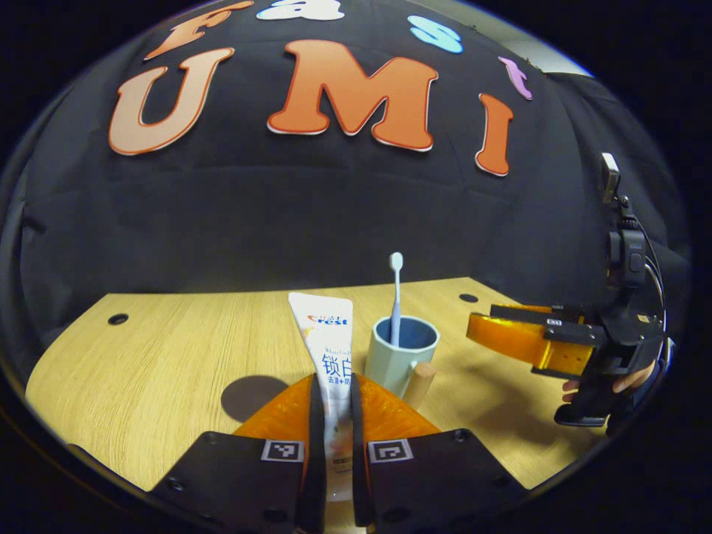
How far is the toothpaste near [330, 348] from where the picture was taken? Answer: Around 5.4 in
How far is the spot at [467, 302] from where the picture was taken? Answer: Around 23.1 in
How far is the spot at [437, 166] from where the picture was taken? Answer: Around 21.1 in
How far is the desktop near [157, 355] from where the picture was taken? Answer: Around 10.2 in
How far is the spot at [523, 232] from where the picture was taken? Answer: Around 30.6 in
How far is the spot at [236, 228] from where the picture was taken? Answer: Around 18.2 in
